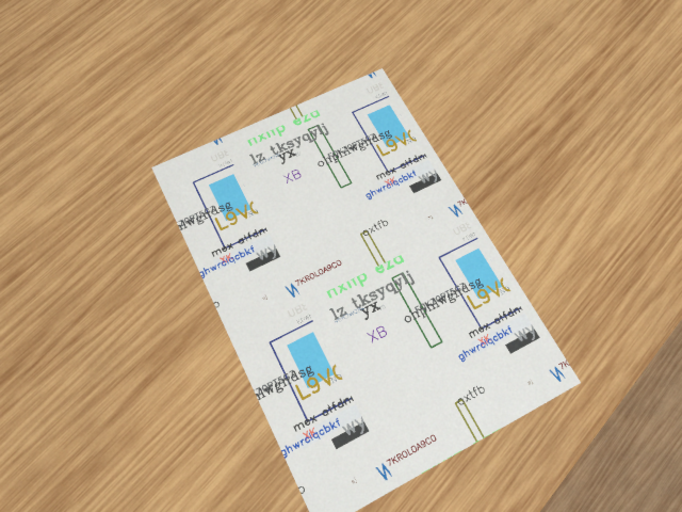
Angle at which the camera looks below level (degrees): 72°
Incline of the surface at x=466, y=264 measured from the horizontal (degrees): 0°
